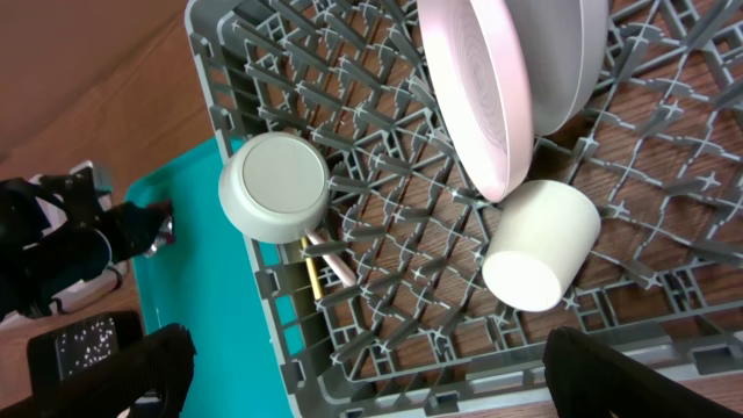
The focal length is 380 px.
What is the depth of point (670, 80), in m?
0.30
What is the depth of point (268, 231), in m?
0.37
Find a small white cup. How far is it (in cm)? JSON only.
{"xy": [546, 236], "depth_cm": 26.5}
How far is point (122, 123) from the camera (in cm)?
64.4
